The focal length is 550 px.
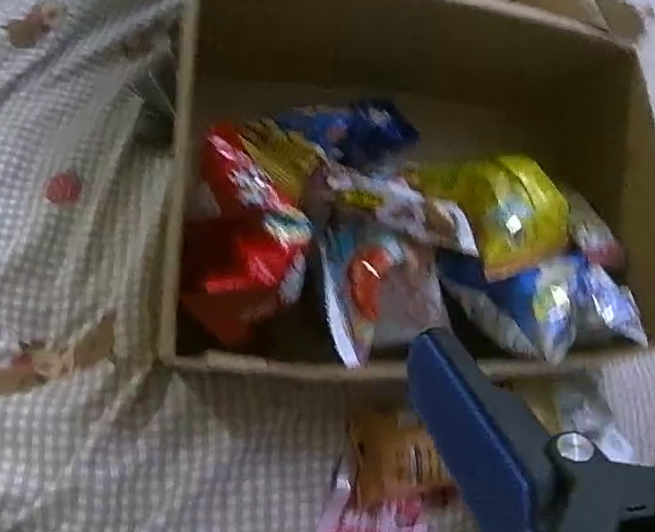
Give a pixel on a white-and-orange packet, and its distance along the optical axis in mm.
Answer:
(377,294), 273 mm

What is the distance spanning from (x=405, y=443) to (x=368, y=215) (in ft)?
0.368

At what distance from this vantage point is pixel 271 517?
24.8cm

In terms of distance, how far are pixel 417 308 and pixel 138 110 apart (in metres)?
0.221

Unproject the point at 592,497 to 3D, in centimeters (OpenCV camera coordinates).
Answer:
(4.1, 3.5, 7.0)

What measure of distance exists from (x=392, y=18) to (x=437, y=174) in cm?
9.6

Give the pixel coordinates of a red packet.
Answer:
(243, 231)

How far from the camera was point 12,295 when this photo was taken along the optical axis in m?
0.262

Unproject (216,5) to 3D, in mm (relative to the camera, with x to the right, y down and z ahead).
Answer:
(-53, -132, 255)

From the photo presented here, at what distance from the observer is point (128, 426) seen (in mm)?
244

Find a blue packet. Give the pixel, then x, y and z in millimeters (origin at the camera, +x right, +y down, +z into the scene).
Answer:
[355, 128], at (16, -72, 287)

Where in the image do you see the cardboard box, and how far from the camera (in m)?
[404,52], 0.307 m

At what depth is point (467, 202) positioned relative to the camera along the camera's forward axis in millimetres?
306

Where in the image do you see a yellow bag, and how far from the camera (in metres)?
(516, 213), 0.281 metres

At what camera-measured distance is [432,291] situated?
10.97 inches

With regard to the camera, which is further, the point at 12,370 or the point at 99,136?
the point at 99,136

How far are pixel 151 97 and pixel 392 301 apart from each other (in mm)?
199

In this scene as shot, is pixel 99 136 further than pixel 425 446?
Yes

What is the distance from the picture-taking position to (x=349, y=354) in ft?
0.794

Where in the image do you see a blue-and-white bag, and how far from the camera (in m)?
(547,307), 0.263 m

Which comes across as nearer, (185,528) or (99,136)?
(185,528)

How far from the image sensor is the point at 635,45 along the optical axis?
30.1 cm

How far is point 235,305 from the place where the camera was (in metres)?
0.225
